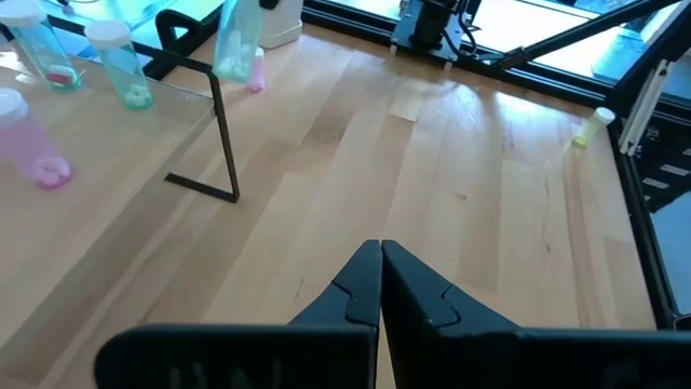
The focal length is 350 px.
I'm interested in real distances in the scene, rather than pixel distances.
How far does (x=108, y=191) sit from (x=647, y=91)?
744 millimetres

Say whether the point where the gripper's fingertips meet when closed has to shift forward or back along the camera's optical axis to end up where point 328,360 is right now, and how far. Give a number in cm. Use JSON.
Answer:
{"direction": "back", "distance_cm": 7.5}

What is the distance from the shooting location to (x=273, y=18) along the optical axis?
0.585 meters

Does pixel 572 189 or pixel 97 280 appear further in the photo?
pixel 572 189

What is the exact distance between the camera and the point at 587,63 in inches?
26.22

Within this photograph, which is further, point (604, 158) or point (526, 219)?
point (604, 158)

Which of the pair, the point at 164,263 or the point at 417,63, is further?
the point at 417,63

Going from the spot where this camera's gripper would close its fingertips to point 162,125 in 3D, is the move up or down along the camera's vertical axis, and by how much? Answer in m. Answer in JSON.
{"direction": "up", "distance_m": 0.077}

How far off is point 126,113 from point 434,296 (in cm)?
30.1

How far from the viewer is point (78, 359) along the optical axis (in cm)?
29.9

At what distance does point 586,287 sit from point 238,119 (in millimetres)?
503

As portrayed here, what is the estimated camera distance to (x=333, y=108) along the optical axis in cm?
54.4

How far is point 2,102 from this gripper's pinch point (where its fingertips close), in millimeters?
227

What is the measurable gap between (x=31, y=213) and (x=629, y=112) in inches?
31.57

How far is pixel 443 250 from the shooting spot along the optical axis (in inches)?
16.44

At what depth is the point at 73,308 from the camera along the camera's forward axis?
322mm

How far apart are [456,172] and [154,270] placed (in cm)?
39.5

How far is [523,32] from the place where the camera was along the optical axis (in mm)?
783

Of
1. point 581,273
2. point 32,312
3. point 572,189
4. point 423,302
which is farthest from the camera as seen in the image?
point 572,189

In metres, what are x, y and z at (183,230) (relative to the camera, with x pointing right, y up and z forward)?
(-0.183, -0.036, 0.385)

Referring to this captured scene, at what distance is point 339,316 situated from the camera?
0.202ft

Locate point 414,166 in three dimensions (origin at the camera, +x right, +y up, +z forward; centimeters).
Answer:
(9.2, 4.4, 49.3)

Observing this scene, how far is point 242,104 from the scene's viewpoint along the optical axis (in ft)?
1.710

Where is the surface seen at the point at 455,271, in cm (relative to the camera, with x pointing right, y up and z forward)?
(12.3, -8.5, 40.3)

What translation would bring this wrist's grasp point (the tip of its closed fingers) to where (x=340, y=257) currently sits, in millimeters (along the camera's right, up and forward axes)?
(-19, -48, 283)

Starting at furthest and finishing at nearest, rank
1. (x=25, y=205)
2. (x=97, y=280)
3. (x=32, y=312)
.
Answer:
(x=97, y=280) > (x=25, y=205) > (x=32, y=312)

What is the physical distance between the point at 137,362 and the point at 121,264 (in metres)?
0.383
